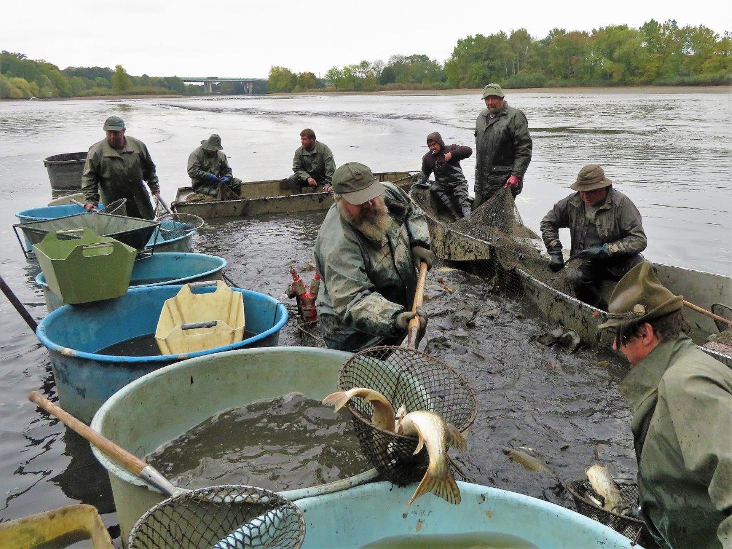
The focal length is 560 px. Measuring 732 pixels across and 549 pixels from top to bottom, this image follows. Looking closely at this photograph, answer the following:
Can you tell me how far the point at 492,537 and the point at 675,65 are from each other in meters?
79.1

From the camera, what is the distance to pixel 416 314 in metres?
3.46

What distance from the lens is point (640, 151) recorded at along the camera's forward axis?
21.8m

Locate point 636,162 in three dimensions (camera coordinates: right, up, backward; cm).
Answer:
(943, 388, -1953)

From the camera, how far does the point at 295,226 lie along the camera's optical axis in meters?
12.3

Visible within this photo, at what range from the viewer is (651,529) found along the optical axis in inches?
98.7

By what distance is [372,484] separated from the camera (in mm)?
2803

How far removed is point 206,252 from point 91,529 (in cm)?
802

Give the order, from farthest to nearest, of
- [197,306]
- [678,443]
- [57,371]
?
1. [197,306]
2. [57,371]
3. [678,443]

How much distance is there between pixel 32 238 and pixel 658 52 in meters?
80.2

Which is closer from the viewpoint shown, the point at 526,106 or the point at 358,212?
the point at 358,212

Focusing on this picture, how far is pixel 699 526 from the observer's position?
6.98 feet

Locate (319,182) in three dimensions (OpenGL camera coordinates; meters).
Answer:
(-1.10, 2.19, -13.40)

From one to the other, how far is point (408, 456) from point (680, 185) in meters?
16.1

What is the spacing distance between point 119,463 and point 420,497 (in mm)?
1616

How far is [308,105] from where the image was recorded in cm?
7400

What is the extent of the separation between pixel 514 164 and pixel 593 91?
65942 millimetres

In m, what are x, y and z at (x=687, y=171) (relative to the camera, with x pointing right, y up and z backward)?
(10.13, 3.25, -17.69)

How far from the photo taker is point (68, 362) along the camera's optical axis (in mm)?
4223

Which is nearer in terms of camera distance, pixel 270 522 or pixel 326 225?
pixel 270 522

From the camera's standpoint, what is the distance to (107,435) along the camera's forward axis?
10.9 feet

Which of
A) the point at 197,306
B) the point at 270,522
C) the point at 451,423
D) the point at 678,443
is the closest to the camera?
the point at 678,443

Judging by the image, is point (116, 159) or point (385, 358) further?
point (116, 159)
